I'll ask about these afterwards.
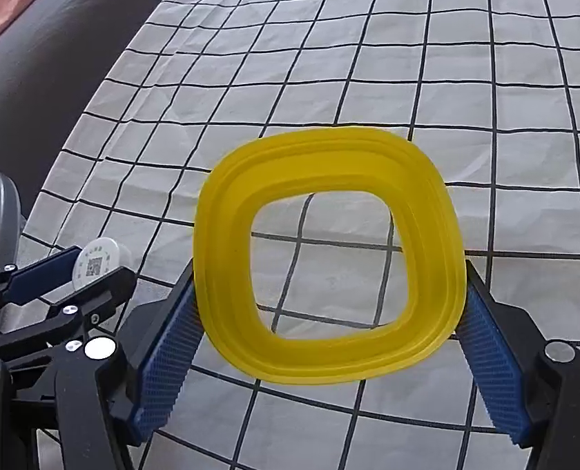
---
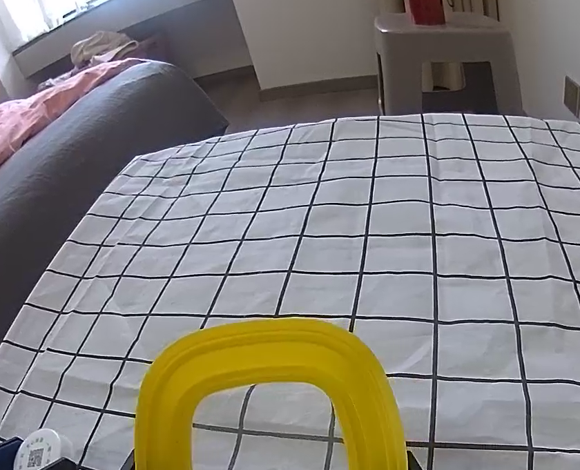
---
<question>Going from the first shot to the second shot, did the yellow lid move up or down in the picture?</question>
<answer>down</answer>
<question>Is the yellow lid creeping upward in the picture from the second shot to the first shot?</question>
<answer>yes</answer>
